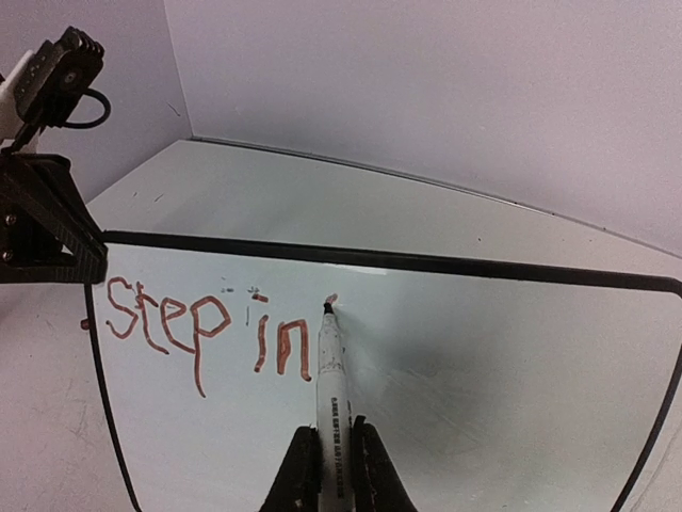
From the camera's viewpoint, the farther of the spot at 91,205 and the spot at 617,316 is the spot at 91,205.
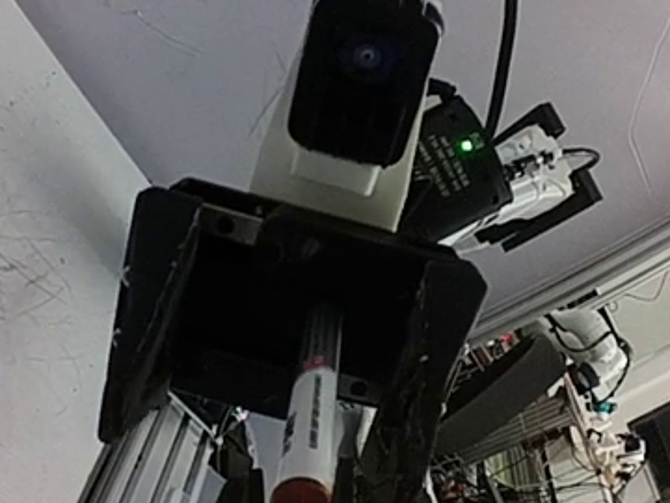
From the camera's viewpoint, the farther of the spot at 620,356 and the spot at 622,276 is the spot at 620,356.
